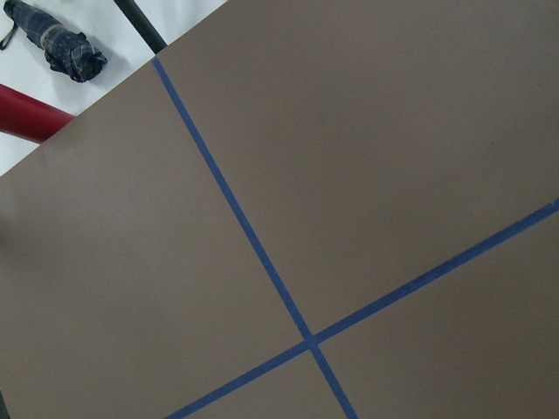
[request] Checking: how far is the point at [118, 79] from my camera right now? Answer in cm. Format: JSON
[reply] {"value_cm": 64.1}
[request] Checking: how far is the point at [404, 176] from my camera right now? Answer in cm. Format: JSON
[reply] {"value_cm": 41.2}
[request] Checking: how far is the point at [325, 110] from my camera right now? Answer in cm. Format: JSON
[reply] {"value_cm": 44.4}
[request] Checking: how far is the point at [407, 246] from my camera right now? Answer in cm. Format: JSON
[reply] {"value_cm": 40.4}
